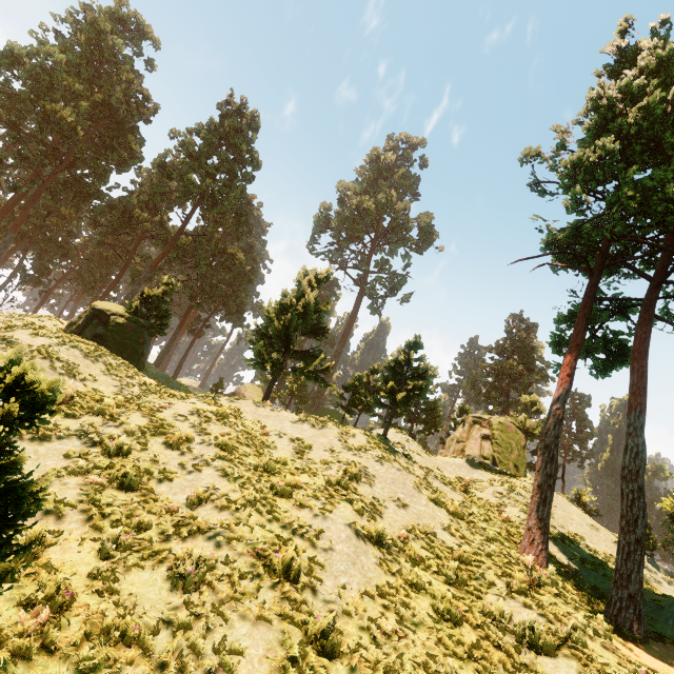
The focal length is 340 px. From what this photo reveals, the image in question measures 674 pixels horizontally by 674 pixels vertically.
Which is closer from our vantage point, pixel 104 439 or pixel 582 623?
pixel 582 623

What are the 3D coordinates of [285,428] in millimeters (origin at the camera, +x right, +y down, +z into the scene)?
(-2297, 4097, 15156)

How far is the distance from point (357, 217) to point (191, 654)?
5913 cm

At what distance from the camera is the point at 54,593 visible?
484 centimetres

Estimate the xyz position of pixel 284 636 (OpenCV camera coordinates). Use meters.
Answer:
(-0.84, 4.83, 5.44)

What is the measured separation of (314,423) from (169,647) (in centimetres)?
1107

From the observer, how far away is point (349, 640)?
5.90 meters

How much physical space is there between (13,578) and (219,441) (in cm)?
759

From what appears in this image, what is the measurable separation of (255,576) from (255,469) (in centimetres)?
425

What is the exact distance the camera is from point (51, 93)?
35.9m

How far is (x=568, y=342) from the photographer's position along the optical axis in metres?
15.1

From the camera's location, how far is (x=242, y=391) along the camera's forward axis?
46562 mm

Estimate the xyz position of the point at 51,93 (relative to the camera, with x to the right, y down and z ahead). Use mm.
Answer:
(-30491, -25999, 35938)

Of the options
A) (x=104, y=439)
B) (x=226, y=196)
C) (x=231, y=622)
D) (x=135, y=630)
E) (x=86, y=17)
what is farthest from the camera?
(x=86, y=17)

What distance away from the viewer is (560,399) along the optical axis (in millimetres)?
12523

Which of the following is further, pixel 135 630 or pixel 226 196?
pixel 226 196

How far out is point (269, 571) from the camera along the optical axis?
6500 millimetres

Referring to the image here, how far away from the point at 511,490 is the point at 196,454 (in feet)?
52.7

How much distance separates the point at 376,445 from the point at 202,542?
32.6 feet

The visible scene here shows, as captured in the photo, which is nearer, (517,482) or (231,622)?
(231,622)

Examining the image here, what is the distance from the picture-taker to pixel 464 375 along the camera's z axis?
244 ft

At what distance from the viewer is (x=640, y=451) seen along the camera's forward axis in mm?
10328

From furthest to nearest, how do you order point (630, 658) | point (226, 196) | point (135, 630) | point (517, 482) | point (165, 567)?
point (226, 196) → point (517, 482) → point (630, 658) → point (165, 567) → point (135, 630)
